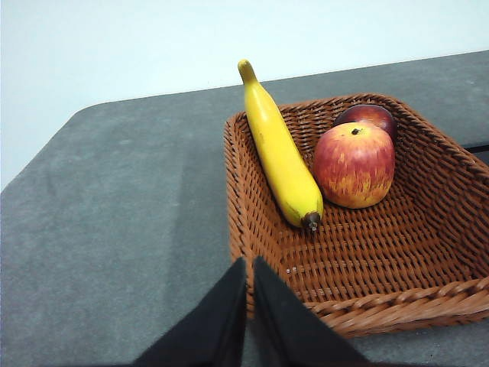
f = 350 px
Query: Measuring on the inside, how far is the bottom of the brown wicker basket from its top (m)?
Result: roughly 0.057 metres
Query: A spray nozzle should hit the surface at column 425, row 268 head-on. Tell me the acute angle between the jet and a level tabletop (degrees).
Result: roughly 89°
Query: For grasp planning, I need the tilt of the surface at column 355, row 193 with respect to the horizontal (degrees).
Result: roughly 80°
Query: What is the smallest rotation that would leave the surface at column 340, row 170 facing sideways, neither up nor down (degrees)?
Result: roughly 12°
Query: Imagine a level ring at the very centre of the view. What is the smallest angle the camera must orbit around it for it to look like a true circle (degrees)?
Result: roughly 58°
